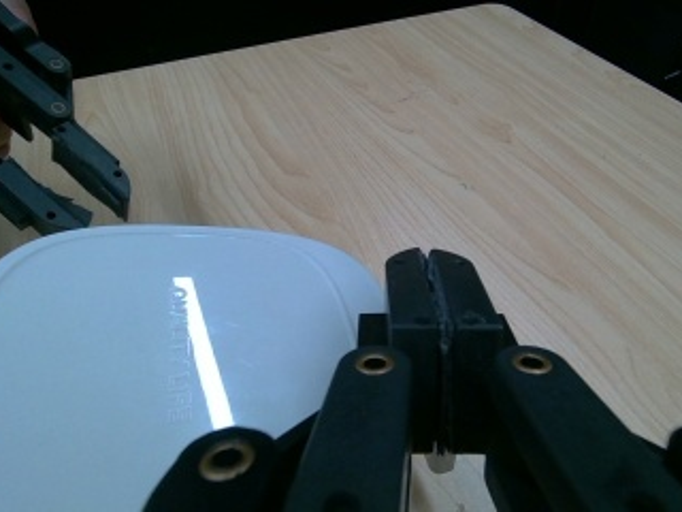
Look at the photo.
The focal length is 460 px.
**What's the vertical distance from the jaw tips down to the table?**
I'd estimate 118 millimeters.

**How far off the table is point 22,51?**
Its height is 115 millimeters.

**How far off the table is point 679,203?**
Its height is 0 millimeters.

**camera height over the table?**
The camera is at 207 millimeters.

